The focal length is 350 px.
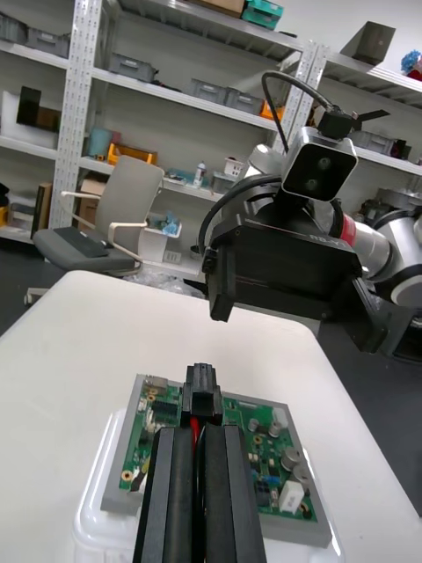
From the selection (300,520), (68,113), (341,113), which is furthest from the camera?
(68,113)

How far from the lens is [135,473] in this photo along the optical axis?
294mm

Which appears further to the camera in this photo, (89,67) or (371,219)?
(371,219)

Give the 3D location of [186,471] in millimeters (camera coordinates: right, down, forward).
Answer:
(-6, 51, 91)

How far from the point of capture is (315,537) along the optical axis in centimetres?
28.2

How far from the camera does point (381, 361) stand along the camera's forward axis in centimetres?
263.6

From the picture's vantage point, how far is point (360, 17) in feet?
7.305

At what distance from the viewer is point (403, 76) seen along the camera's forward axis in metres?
2.108

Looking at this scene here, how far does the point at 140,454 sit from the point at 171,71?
2701mm

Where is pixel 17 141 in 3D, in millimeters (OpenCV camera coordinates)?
(-1352, -986, 2420)

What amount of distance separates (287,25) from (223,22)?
484mm

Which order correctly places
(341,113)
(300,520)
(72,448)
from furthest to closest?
(72,448), (300,520), (341,113)

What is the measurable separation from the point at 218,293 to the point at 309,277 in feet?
0.272

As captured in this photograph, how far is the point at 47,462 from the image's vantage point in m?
0.434

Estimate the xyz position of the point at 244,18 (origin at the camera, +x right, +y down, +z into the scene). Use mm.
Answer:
(218, -1557, 2023)

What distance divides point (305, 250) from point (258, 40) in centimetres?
242.1

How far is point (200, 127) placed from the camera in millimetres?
2684

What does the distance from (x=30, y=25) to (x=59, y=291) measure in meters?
2.379

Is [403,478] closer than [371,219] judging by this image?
Yes

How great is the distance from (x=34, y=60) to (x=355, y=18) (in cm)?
217.8

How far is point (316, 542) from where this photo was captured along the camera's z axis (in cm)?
28.1

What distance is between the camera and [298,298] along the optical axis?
0.275 m

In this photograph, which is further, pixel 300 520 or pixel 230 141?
pixel 230 141
